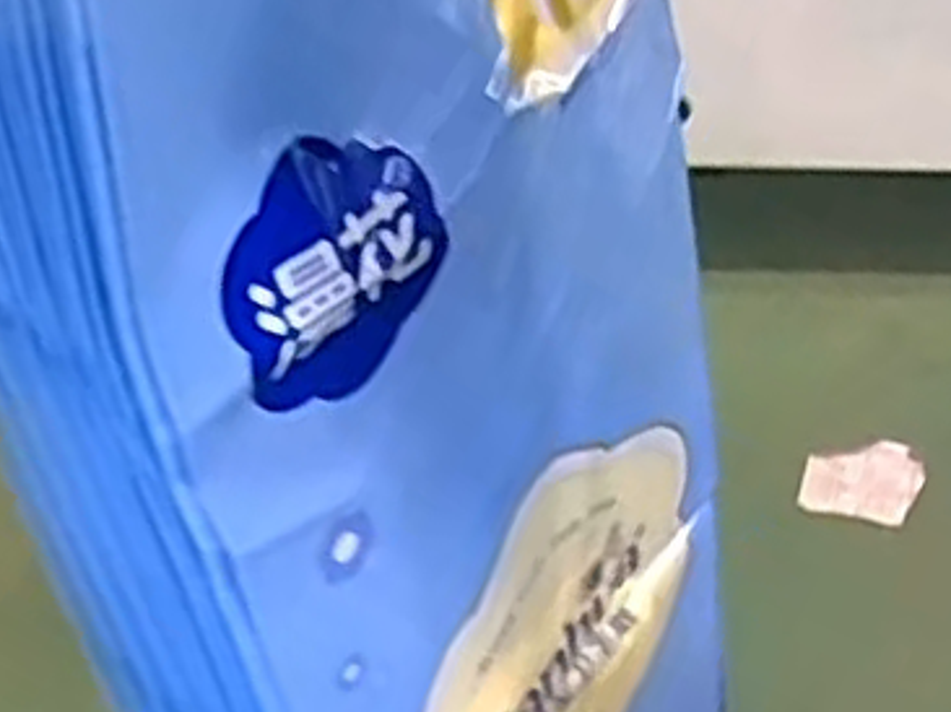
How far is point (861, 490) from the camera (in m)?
1.213
